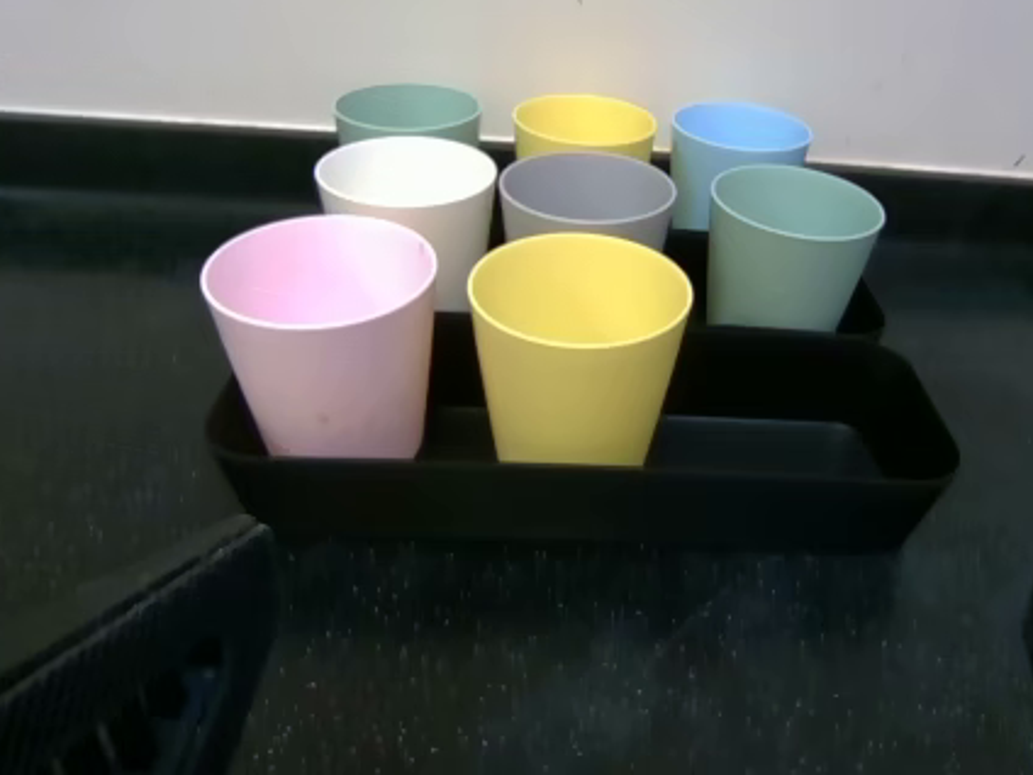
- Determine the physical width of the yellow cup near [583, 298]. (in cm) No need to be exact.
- Roughly 6 cm.
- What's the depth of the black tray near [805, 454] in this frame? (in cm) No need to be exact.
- Roughly 33 cm from the viewpoint.
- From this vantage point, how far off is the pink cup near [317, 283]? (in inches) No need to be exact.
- 11 in.
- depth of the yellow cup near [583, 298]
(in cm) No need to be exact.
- Looks like 30 cm.
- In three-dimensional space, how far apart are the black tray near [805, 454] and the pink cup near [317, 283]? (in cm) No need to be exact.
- 20 cm
